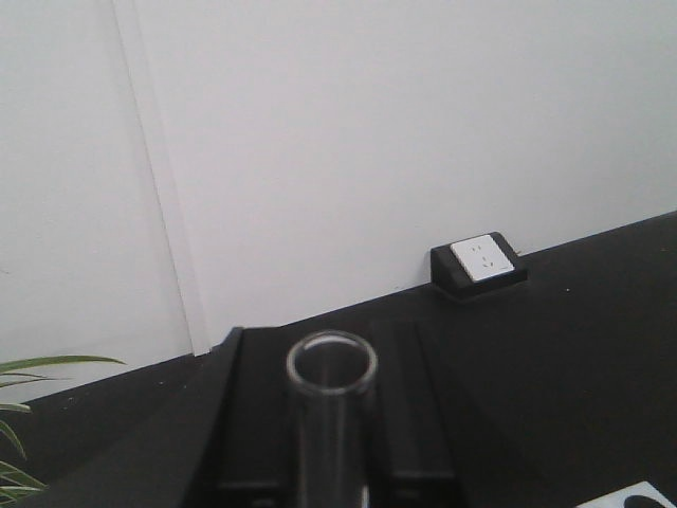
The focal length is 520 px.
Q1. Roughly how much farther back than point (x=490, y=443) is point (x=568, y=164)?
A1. Looks like 37 in.

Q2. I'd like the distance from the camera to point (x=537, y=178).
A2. Somewhere near 40 in.

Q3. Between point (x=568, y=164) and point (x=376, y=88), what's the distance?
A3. roughly 18 in

